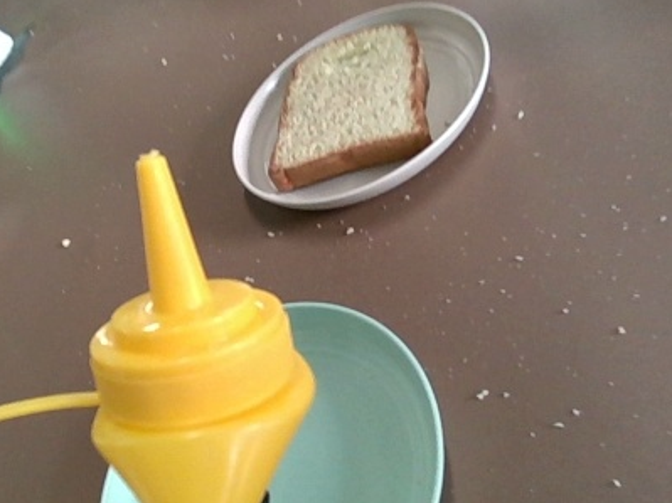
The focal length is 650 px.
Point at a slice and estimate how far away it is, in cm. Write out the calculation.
Location: (352, 113)
Edges: (279, 122), (429, 82)
Size in pixels = sqrt((429 - 279)^2 + (122 - 82)^2) = 155 px
Real size ≈ 11.2 cm
Depth = focal length * real size / size in pixels = 650 * 11.2 / 155 = 47.0 cm
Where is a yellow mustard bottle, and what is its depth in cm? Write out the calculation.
Location: (202, 377)
Edges: (102, 401), (284, 448)
Size in pixels = sqrt((284 - 102)^2 + (448 - 401)^2) = 188 px
Real size ≈ 3.5 cm
Depth = focal length * real size / size in pixels = 650 * 3.5 / 188 = 12.1 cm
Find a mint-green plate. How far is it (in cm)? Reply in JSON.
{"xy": [356, 487], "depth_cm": 32.2}
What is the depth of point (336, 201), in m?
0.42
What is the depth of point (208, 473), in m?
0.12
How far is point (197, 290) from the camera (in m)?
0.12
